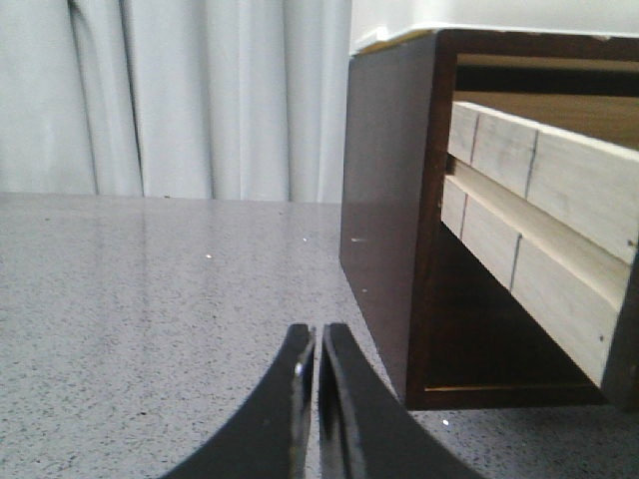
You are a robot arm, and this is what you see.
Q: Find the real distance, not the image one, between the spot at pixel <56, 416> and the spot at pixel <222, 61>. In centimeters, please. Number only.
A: 55.4
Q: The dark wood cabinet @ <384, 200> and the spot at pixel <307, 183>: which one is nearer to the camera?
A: dark wood cabinet @ <384, 200>
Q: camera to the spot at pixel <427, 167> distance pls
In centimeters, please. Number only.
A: 25.7
